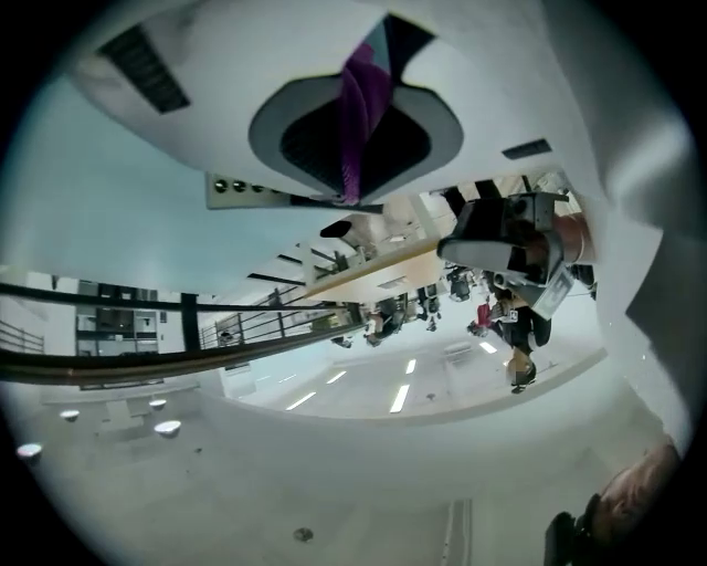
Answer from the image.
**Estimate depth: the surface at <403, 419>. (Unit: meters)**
1.56 meters

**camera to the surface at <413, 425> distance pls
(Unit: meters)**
1.40 meters

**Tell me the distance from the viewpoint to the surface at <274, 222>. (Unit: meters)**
0.28 meters

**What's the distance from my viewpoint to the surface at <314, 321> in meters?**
2.29 meters

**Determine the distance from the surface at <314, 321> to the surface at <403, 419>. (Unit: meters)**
1.68 meters

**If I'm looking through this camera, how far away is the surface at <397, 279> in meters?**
1.05 meters

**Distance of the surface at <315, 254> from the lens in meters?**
1.54 meters

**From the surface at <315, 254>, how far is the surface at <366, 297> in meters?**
0.62 meters

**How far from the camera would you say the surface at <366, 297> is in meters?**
1.45 meters

